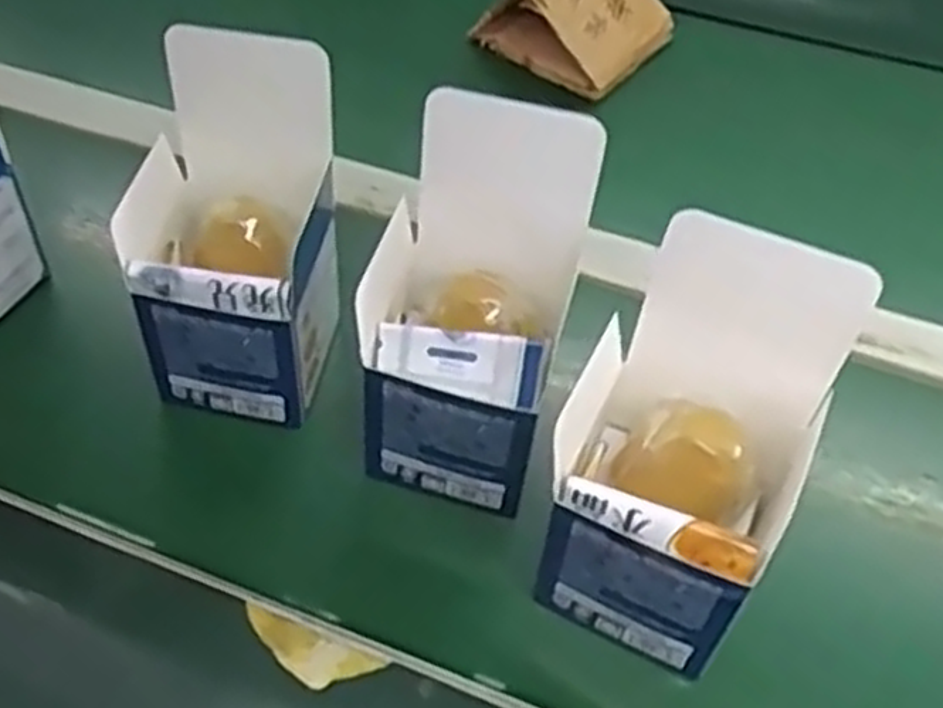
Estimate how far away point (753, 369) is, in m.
0.378
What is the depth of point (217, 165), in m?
0.457
